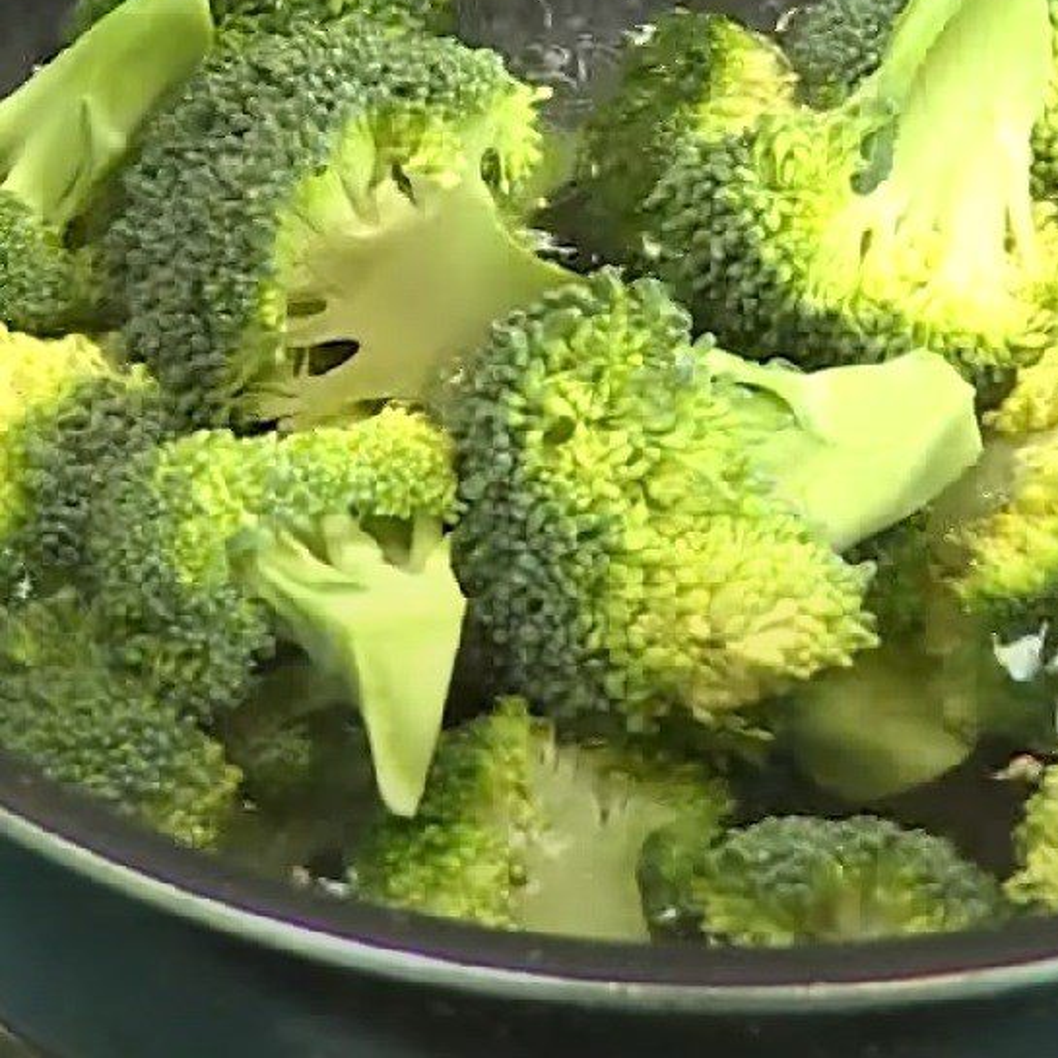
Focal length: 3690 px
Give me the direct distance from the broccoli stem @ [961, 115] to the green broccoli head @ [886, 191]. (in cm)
1.5
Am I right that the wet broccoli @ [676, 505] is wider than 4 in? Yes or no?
no
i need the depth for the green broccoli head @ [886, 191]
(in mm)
491
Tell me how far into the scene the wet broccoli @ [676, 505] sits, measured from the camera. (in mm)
452
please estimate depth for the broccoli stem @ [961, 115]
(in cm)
49.5
